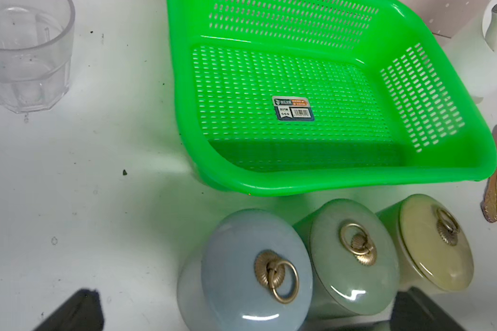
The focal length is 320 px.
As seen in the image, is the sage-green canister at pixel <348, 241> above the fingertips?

yes

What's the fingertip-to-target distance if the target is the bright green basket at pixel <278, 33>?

373mm

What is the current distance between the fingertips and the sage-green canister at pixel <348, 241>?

162mm

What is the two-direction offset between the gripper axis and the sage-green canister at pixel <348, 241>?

right by 73mm; down by 94mm

